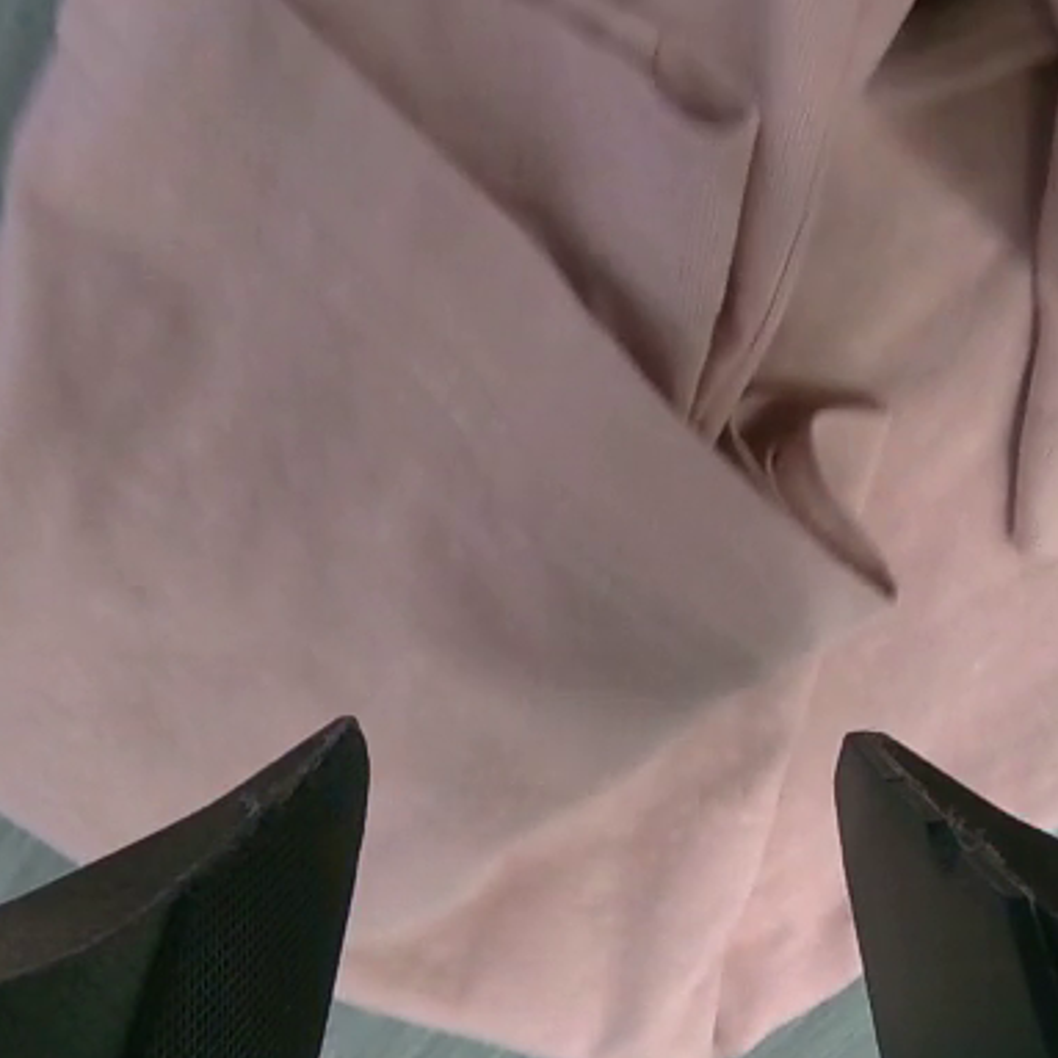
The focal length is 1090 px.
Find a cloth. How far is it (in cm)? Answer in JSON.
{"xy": [622, 374], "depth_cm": 14.6}
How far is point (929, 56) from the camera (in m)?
0.159
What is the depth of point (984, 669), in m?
0.203
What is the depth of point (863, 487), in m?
0.185
